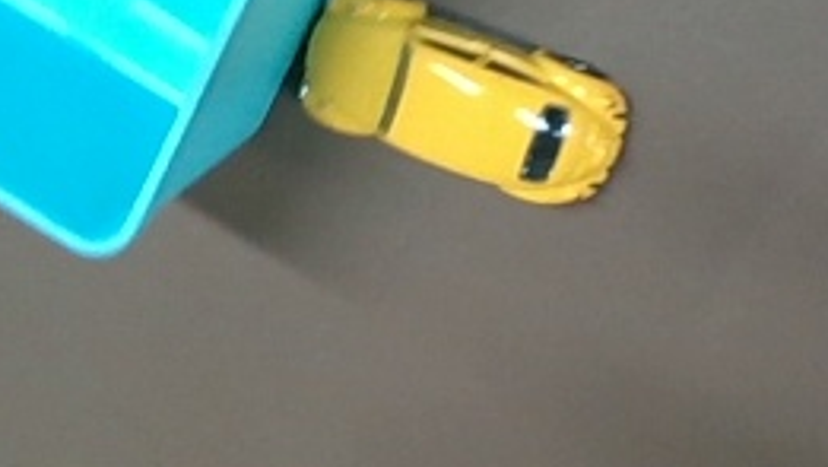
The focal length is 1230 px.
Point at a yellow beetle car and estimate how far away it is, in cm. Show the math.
Position in the image: (486, 106)
Opposite edges: (309, 39), (618, 155)
Size in the image = sqrt((618 - 309)^2 + (155 - 39)^2) = 330 px
Real size ≈ 10.8 cm
Distance from the camera = focal length * real size / size in the image = 1230 * 10.8 / 330 = 40.3 cm
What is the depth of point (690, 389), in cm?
43.1
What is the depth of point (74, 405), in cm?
46.8
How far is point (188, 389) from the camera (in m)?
0.459
